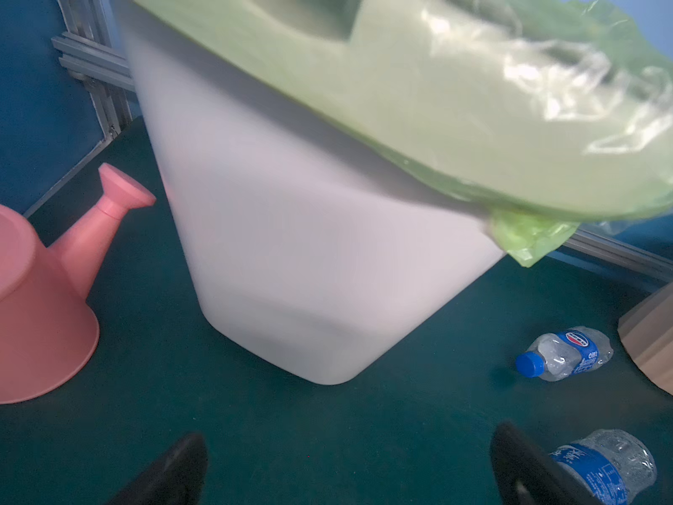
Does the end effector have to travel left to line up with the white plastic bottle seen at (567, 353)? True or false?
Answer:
false
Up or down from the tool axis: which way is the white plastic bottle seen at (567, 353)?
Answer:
Shift down.
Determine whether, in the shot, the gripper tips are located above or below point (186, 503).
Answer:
The gripper tips appear above point (186, 503) in the shot.
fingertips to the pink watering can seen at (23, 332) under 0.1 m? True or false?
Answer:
false
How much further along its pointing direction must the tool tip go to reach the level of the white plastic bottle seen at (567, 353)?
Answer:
About 23.0 cm along the axis.
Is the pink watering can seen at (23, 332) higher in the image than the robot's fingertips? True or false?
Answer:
True.
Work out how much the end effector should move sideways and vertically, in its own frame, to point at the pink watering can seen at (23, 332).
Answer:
You'd move 20.9 cm to the left and 2.4 cm down.
